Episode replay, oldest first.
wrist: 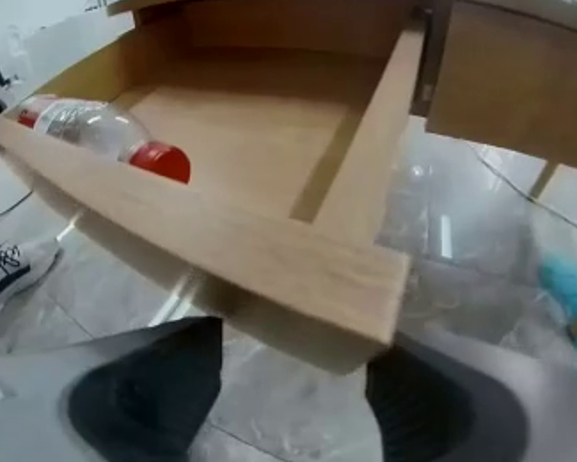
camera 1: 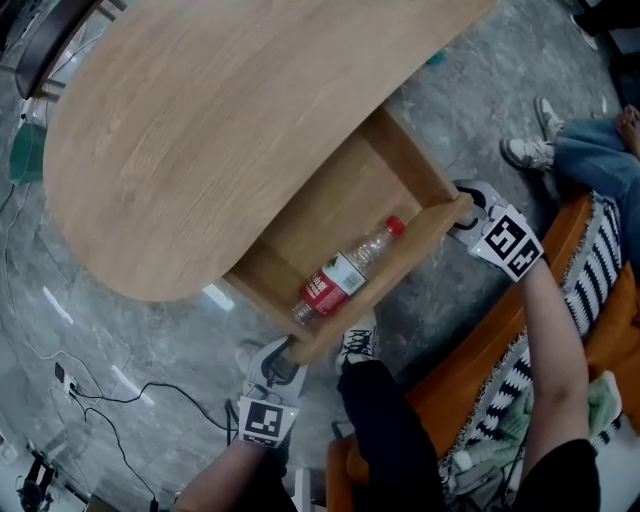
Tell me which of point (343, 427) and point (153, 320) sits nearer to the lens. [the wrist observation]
Point (343, 427), I think.
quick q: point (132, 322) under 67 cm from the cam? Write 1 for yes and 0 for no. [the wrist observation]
1
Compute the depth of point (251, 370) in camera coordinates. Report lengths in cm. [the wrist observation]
Point (251, 370) sits about 40.2 cm away.
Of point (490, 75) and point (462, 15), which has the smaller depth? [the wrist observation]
Should be point (462, 15).
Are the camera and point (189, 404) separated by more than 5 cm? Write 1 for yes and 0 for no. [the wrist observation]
1
